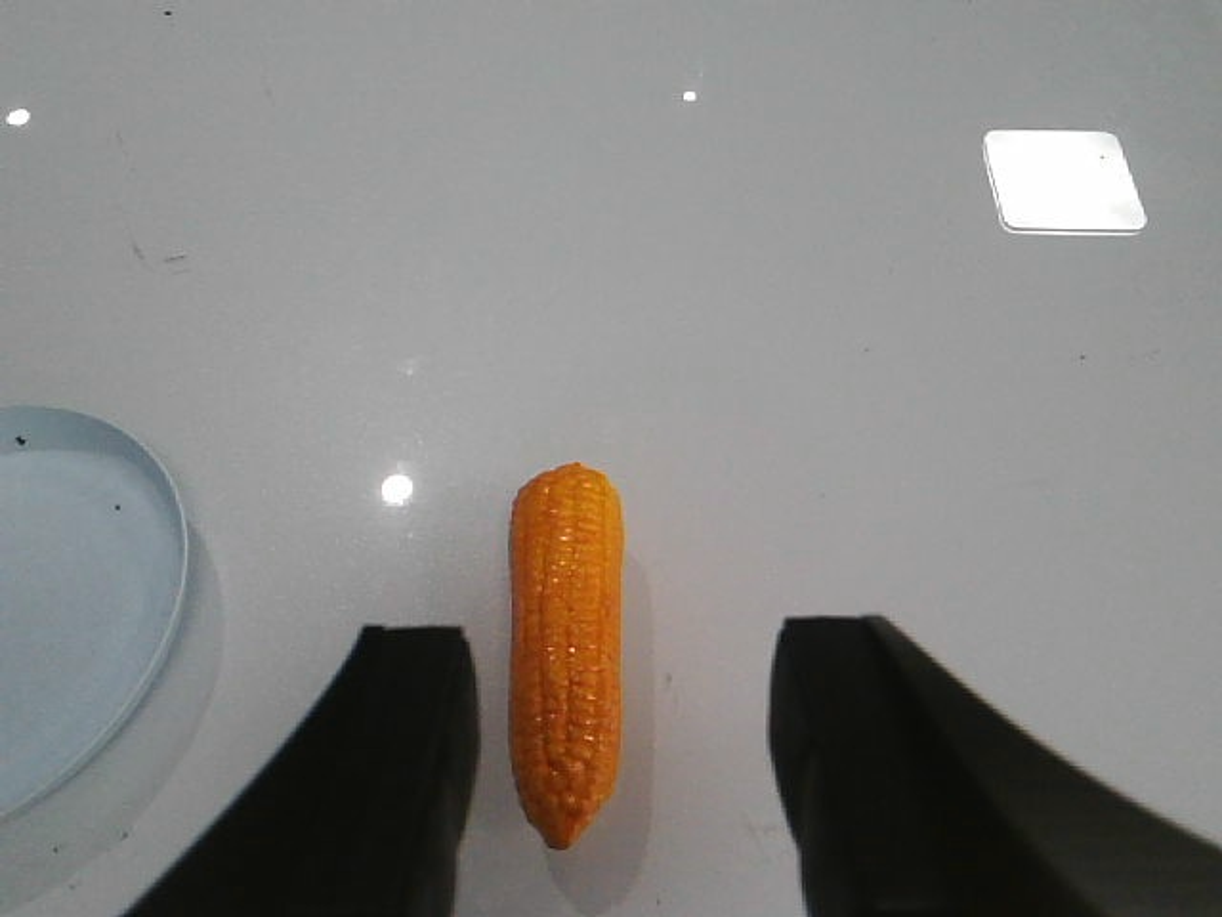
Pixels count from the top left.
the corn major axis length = 5.3 inches.
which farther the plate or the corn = The plate.
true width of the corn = 1.4 inches.
